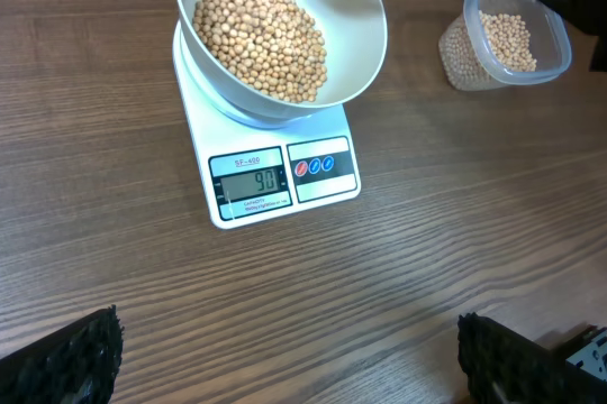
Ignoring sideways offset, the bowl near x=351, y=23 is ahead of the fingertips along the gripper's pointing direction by 0.288 metres.
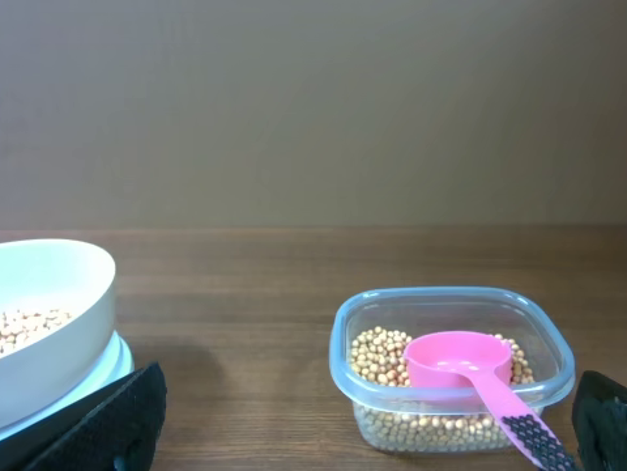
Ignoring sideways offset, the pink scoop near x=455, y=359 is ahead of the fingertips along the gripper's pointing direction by 0.185 metres.
